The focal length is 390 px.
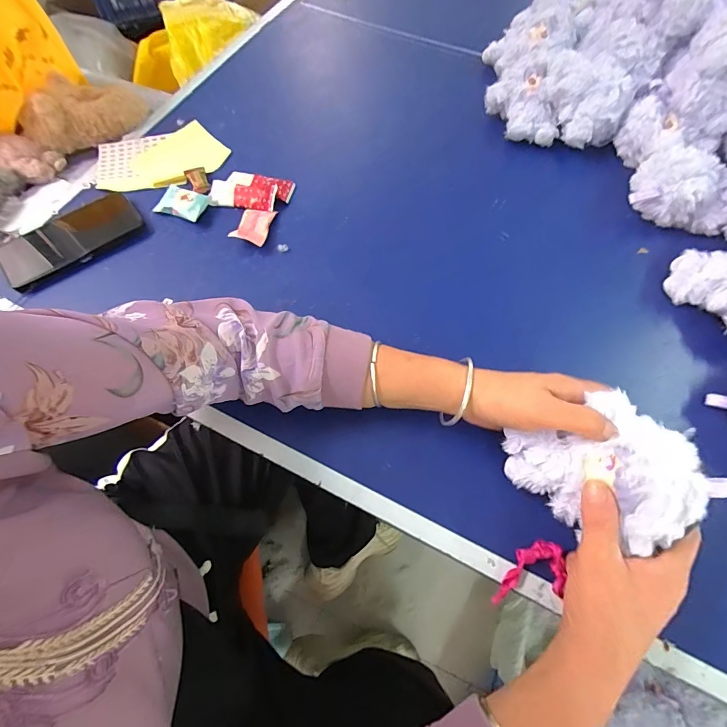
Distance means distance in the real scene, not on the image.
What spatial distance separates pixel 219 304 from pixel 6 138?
479 millimetres

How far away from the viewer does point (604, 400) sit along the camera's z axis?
31.1 cm

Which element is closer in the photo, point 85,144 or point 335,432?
point 335,432

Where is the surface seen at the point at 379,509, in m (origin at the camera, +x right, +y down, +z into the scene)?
(0.015, 0.137, 0.363)

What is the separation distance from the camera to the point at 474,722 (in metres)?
0.283

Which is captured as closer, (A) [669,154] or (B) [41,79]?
(A) [669,154]

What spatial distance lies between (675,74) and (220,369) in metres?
0.703

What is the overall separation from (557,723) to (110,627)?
0.964 feet

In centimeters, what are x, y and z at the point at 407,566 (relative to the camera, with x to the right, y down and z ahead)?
(9.3, 43.0, 81.8)

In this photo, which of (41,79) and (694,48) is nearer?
(694,48)

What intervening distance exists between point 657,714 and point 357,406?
0.763 meters

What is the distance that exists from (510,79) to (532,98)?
0.049 meters

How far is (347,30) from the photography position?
69.2cm

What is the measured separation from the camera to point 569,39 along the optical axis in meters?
0.602

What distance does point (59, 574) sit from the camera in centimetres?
22.5

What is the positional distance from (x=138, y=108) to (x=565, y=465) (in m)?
0.737

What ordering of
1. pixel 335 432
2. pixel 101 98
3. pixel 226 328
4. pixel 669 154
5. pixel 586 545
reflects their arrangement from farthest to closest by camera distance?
pixel 101 98 > pixel 669 154 > pixel 335 432 > pixel 226 328 > pixel 586 545

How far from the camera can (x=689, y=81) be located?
1.656 ft

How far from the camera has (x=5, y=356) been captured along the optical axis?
20.9 centimetres

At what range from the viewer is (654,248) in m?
0.492

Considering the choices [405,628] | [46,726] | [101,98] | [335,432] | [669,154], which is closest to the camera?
[46,726]

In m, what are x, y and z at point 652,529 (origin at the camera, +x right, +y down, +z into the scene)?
(0.196, 0.113, 0.263)

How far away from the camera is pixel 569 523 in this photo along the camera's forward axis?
12.54 inches
